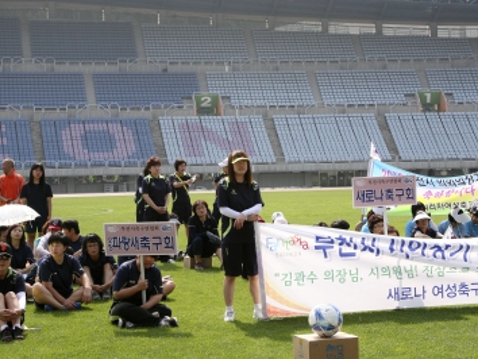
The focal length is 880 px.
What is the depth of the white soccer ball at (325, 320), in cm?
721.9
